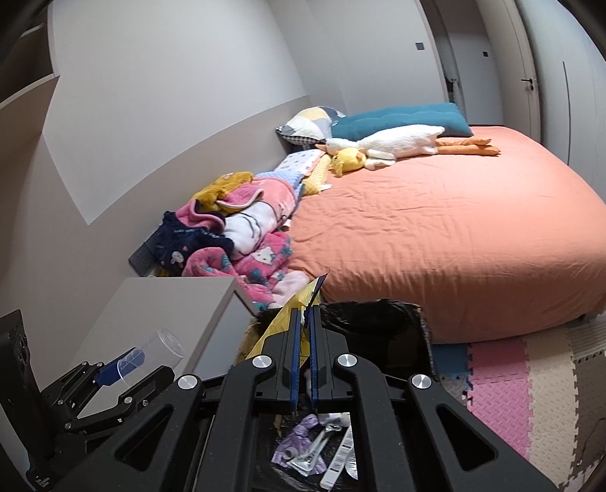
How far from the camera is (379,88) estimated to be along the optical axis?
2.140 meters

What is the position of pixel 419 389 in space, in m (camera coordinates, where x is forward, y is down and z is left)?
(0.059, 0.045, -0.037)

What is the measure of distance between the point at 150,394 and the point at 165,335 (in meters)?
0.058

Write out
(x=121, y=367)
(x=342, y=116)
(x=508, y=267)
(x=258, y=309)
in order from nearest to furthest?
1. (x=121, y=367)
2. (x=258, y=309)
3. (x=508, y=267)
4. (x=342, y=116)

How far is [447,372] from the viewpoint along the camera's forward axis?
0.691m

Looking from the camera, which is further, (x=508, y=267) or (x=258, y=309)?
(x=508, y=267)

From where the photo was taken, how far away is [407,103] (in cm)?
214.5

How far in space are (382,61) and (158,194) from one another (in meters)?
2.586

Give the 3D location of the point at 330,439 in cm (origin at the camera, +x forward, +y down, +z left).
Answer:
(36.8, 39.5, -5.5)

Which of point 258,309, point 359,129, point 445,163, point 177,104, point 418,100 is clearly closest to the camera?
point 258,309

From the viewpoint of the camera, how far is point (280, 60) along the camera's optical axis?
71.90 inches

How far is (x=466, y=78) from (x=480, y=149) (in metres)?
2.916

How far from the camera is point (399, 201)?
37.12 inches

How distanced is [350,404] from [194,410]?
4.9cm

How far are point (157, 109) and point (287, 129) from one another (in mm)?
1080

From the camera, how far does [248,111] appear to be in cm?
132.9

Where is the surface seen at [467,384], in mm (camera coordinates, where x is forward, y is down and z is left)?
(615, 506, -610)

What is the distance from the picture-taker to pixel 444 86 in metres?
1.896

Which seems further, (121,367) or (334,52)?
(334,52)

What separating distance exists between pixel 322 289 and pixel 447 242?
0.452 meters

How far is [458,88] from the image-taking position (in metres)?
2.578

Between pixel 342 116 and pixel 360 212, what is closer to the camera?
pixel 360 212

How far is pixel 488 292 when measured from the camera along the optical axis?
0.581 meters
